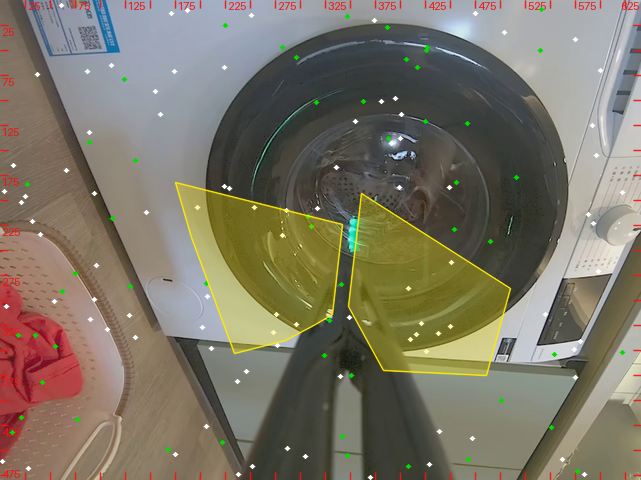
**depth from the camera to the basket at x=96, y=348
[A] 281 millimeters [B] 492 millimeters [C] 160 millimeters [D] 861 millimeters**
B

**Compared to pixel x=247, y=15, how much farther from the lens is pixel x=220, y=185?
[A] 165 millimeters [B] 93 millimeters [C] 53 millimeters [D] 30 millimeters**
B

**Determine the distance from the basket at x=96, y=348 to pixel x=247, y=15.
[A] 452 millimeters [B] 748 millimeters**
A

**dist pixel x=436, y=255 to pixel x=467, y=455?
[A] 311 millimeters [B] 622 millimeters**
B

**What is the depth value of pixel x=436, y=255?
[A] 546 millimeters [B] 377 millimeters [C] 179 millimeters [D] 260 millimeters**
A

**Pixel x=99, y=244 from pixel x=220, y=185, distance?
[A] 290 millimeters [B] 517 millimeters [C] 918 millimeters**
A

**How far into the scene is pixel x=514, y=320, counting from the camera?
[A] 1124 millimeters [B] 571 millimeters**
B

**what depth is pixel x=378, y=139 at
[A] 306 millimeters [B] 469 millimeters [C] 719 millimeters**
B

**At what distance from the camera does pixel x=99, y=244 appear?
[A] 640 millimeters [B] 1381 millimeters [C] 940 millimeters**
A

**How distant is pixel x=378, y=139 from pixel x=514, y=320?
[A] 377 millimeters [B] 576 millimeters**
A

